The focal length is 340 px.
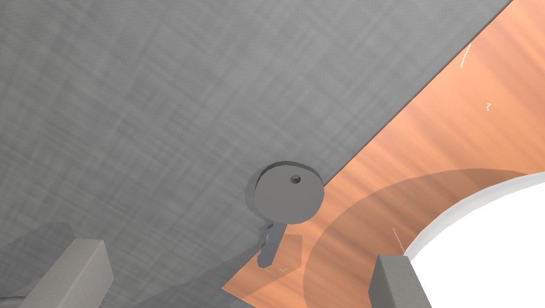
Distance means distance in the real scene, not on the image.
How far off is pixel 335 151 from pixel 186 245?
0.08 metres

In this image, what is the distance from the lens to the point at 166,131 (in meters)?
0.13

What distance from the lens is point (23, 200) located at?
0.469 feet

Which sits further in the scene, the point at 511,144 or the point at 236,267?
the point at 236,267

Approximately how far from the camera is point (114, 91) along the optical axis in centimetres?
12.1

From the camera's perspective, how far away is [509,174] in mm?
132

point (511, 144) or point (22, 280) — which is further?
point (22, 280)

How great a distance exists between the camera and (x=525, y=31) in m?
0.11

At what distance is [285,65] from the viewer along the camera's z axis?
0.12 meters

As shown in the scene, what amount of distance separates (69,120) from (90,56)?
0.03 metres

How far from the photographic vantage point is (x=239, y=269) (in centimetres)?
15.7

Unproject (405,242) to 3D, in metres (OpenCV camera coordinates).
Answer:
(0.057, 0.038, 0.147)

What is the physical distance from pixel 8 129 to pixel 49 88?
26 millimetres

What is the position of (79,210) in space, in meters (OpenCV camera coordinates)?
(-0.082, 0.024, 0.145)

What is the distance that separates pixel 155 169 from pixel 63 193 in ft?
0.14

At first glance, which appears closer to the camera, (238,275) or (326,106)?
(326,106)

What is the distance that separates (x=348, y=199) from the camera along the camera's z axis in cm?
13.8
